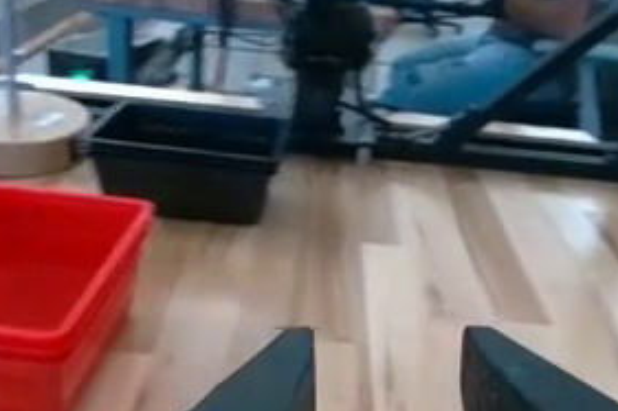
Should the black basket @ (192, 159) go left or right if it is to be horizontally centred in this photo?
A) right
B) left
A

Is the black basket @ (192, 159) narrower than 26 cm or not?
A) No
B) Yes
B

